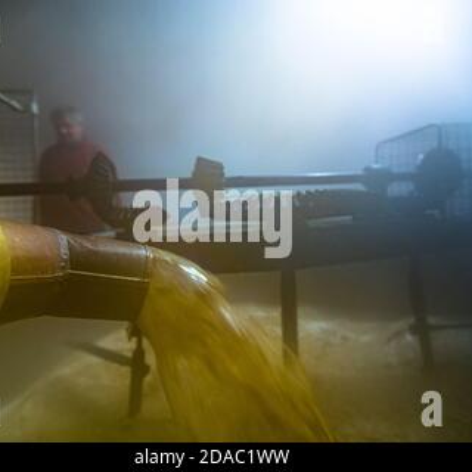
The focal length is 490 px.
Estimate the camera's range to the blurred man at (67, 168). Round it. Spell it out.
Eleven feet
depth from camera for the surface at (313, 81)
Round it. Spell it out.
Ten feet
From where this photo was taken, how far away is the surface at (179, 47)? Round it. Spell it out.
Ten feet
